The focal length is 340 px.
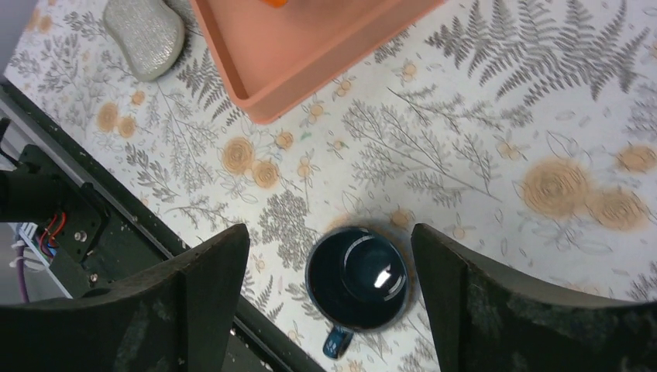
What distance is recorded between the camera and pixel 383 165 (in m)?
0.301

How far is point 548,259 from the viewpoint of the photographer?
0.250 metres

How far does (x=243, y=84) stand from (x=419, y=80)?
0.173m

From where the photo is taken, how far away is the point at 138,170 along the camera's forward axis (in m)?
0.404

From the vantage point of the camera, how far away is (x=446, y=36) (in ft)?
0.960

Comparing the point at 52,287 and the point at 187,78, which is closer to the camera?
the point at 187,78

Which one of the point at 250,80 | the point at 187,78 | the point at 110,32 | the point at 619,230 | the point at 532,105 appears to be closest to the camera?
the point at 619,230

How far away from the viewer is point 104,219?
1.343ft

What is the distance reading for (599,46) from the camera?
0.826ft

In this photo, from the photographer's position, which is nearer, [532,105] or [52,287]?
[532,105]

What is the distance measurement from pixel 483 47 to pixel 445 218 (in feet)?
0.484

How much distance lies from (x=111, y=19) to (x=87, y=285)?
1.102 feet

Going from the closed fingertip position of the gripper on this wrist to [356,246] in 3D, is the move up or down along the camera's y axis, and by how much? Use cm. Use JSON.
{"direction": "down", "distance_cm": 3.1}

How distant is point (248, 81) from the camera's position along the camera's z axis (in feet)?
1.114

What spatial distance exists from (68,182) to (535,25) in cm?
55.2

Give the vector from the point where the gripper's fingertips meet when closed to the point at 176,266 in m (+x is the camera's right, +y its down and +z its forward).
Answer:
(-0.043, 0.004, -0.055)

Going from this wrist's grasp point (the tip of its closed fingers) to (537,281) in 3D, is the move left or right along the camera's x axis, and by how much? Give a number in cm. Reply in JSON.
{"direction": "right", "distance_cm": 5.1}

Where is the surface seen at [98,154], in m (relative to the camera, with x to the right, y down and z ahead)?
(-0.305, -0.046, 0.433)

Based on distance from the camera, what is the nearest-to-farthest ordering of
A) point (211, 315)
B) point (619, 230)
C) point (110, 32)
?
point (211, 315), point (619, 230), point (110, 32)

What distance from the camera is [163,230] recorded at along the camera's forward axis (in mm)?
386

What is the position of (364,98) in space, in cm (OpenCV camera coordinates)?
(3.1, -8.5, 31.3)

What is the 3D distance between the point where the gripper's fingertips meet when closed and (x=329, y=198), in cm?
16.6

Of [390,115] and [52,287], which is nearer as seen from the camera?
[390,115]

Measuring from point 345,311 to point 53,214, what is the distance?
407mm

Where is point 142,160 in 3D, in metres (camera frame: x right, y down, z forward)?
(-0.229, -0.035, 0.404)

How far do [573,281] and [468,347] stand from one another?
0.209m

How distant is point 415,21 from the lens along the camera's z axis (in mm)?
303
